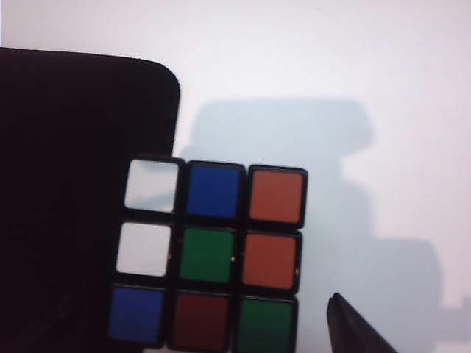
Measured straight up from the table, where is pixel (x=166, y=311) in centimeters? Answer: It's 5.7 cm up.
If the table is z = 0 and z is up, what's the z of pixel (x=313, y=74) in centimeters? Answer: Its height is 0.0 cm.
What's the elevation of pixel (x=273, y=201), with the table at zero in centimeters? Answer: Its height is 5.7 cm.
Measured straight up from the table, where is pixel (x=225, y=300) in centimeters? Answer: Its height is 5.7 cm.
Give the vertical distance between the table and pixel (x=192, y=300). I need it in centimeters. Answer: It's 5.7 cm up.
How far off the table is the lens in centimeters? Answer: It's 15.9 cm up.
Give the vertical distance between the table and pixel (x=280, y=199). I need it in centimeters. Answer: It's 5.7 cm up.
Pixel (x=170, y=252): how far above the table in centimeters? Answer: It's 5.7 cm up.
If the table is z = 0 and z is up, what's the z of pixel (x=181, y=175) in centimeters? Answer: It's 5.7 cm up.
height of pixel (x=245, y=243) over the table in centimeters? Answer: It's 5.7 cm up.
